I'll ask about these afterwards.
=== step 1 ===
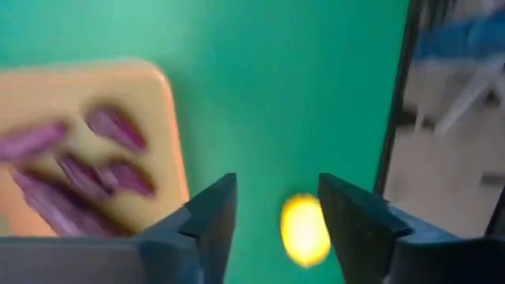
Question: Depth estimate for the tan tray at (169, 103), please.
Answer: 22.9 centimeters

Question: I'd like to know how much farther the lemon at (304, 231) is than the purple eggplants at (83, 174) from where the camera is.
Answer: 3.4 centimeters

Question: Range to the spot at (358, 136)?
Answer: 27.9 centimeters

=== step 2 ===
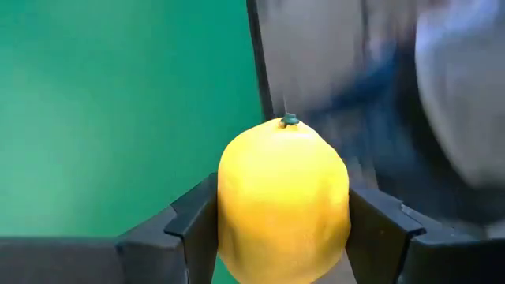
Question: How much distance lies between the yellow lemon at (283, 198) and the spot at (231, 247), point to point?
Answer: 2.6 centimeters

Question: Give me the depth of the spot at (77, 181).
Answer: 21.8 centimeters

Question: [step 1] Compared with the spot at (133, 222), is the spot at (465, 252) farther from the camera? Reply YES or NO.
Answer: NO

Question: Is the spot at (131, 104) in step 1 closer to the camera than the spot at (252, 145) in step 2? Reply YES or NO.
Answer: NO

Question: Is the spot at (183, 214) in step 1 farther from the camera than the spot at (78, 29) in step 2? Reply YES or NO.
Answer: NO

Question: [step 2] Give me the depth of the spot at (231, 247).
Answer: 8.6 centimeters

